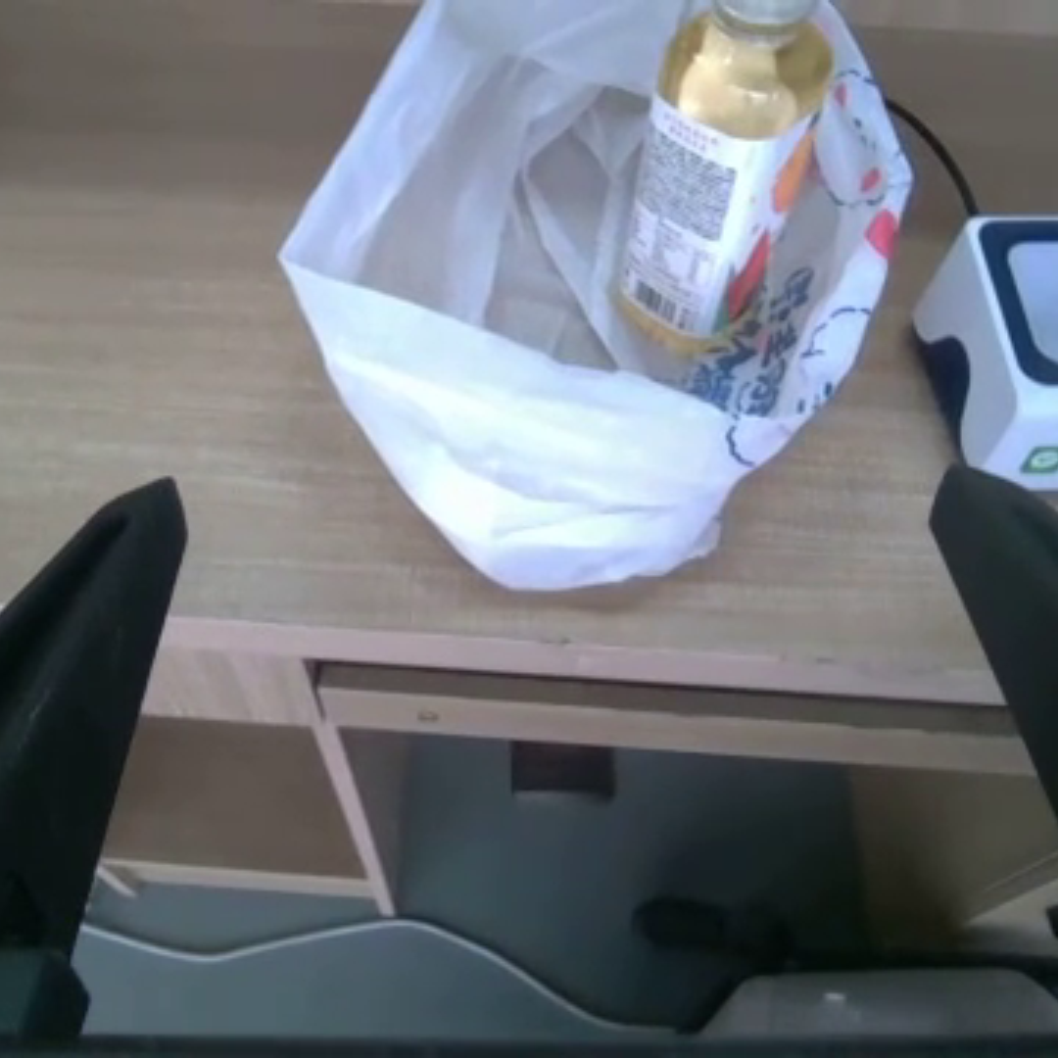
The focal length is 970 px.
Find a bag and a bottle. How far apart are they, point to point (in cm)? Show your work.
Bag: pixel (571, 442), depth ≈ 36.3 cm
Bottle: pixel (747, 72), depth ≈ 36.5 cm
Difference across the image ≈ 15.7 cm
Depth difference = 36.5 − 36.3 = 0.2 cm
Distance = √(difference across the image² + depth difference²) = √(15.7² + 0.2²) = 15.7 cm
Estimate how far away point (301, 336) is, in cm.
48.2
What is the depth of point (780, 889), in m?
1.025
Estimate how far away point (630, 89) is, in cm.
55.4
